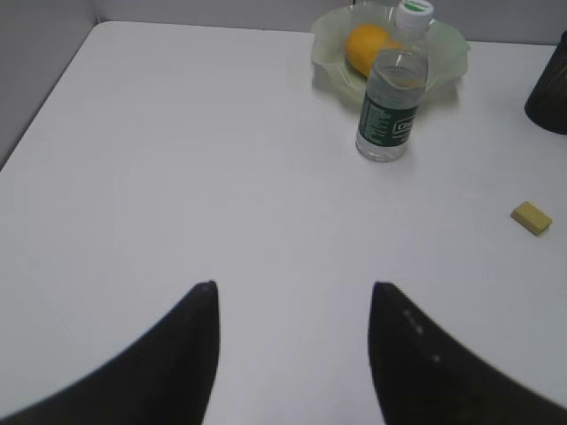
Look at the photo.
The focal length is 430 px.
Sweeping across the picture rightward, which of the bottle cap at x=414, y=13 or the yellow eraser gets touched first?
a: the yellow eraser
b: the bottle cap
b

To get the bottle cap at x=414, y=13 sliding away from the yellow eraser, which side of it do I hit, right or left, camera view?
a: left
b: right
b

